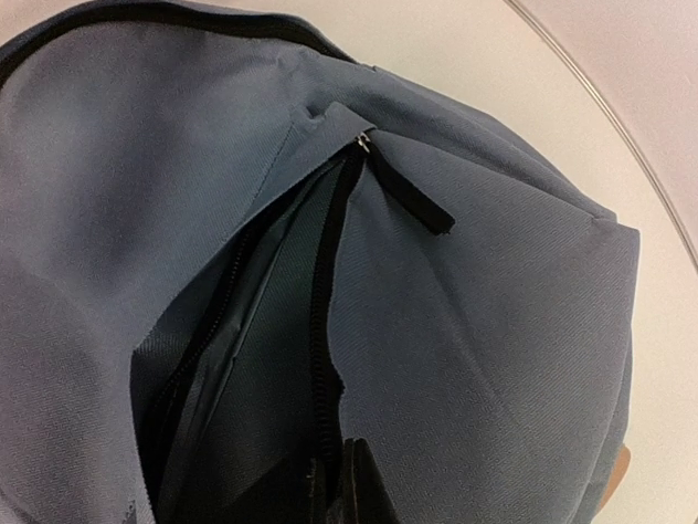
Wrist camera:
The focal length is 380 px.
Out of pixel (451, 496) and pixel (630, 285), the one further from the camera is pixel (630, 285).
Out of pixel (104, 160) and pixel (157, 383), the one further from the camera is pixel (104, 160).
Out of pixel (133, 56) and pixel (305, 348), the one further from the camera is pixel (133, 56).
Seen from the camera, pixel (118, 282) lies at a depth of 15 cm.
The distance separating pixel (630, 285) and pixel (104, 160) is roughly 26 cm.
Pixel (133, 56) lies at a distance from pixel (118, 282) of about 11 cm.
Pixel (451, 496) and pixel (157, 383) sit about 12 cm from each other.
